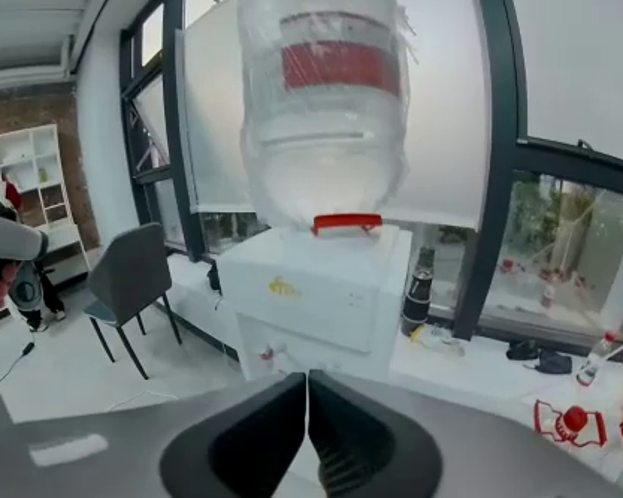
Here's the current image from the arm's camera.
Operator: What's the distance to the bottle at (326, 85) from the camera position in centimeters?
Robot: Approximately 23.4 centimetres
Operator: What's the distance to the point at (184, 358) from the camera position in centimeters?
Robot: Approximately 113.6 centimetres
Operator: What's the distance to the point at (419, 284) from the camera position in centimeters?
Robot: Approximately 71.9 centimetres
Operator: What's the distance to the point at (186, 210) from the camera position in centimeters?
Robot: Approximately 143.8 centimetres
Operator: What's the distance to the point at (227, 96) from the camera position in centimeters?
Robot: Approximately 105.1 centimetres
